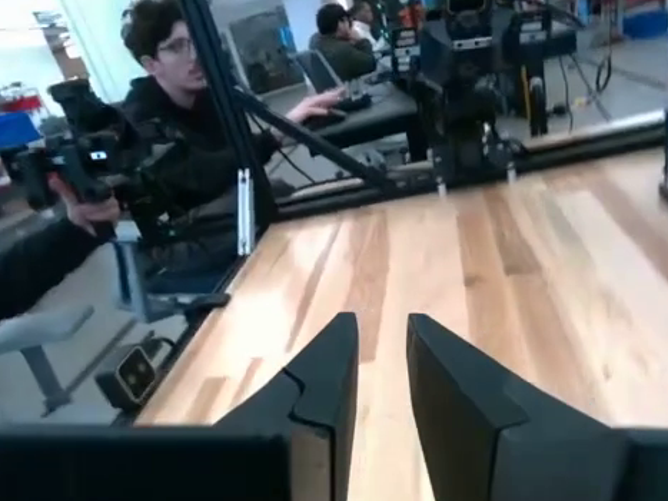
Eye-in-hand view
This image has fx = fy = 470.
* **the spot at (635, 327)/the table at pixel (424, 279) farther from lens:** The table at pixel (424, 279).
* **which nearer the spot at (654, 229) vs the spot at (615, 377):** The spot at (615, 377).
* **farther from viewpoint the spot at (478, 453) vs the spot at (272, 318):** The spot at (272, 318).
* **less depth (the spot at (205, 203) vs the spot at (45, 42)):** The spot at (205, 203).
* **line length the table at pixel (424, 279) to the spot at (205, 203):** 51.5 cm.
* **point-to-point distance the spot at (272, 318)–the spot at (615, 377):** 33.6 cm.
